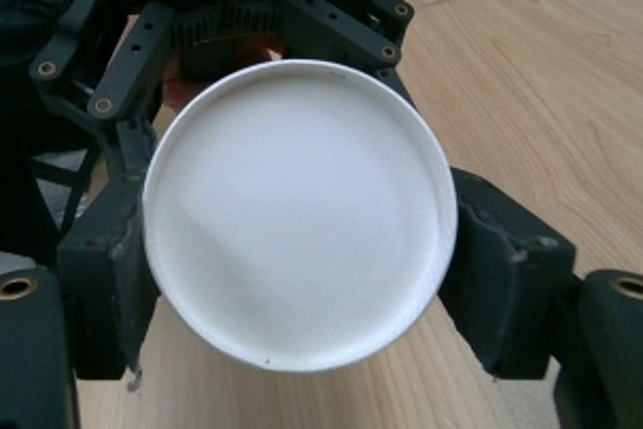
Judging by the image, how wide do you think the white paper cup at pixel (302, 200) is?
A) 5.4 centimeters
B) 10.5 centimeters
A)
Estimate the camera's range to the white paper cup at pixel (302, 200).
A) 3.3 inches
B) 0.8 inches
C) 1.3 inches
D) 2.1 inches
A)
